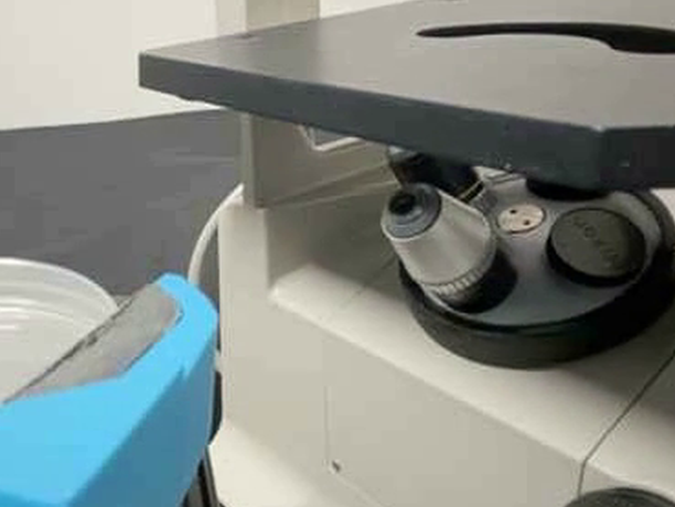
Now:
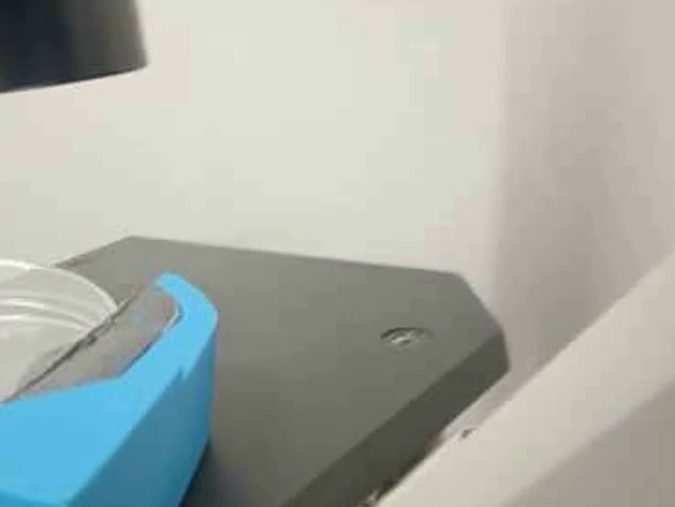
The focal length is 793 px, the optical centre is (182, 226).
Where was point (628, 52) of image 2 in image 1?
out of view
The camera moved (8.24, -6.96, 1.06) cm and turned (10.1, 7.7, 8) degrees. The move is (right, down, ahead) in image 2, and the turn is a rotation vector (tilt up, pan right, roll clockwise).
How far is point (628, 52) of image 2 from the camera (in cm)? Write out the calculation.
Same point in image 1: out of view, so can't triangulate
Depth ≈ 36.7 cm
